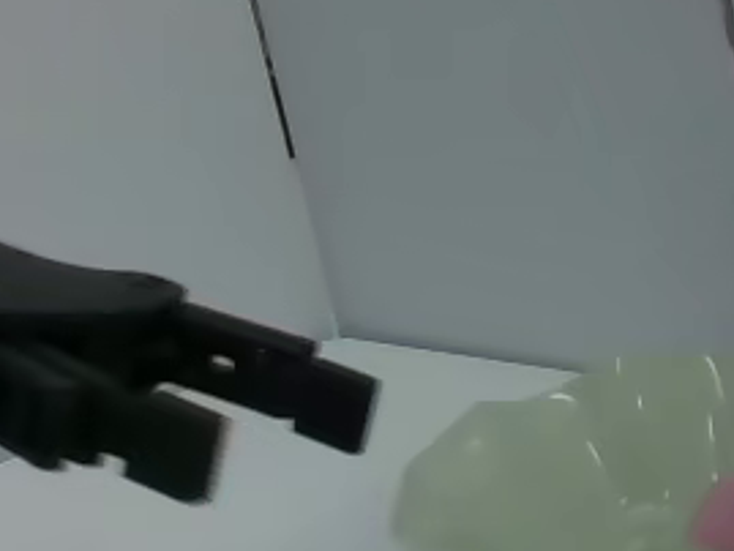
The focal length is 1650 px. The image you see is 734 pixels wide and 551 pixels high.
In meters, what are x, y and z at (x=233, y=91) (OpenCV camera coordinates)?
(-0.083, -0.114, 1.023)

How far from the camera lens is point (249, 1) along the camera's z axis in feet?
3.364

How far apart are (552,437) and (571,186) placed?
213 mm

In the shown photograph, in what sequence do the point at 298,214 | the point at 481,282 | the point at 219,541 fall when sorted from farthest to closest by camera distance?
the point at 298,214, the point at 481,282, the point at 219,541

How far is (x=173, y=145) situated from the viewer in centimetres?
100.5

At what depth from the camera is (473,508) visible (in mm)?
602

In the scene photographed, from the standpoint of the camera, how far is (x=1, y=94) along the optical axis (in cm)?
95.0

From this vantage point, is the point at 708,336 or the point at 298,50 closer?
the point at 708,336

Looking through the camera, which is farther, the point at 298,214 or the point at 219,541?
the point at 298,214

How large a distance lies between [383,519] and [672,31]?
25.0 centimetres

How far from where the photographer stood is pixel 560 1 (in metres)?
0.786

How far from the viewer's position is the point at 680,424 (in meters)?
0.652

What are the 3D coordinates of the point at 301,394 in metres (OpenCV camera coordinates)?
(-0.018, 0.033, 0.458)

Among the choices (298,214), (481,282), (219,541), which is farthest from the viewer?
(298,214)

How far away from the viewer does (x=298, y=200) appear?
1052 millimetres

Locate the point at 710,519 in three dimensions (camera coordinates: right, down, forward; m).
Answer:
(0.112, 0.080, 0.540)

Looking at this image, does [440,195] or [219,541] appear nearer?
[219,541]

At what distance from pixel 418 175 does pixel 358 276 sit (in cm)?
11.4

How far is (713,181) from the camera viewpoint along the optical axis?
73.9 centimetres

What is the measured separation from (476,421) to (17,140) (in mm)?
423

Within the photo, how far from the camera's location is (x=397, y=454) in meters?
0.806

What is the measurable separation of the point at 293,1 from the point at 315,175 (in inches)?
4.39

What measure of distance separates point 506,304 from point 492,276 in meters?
0.017
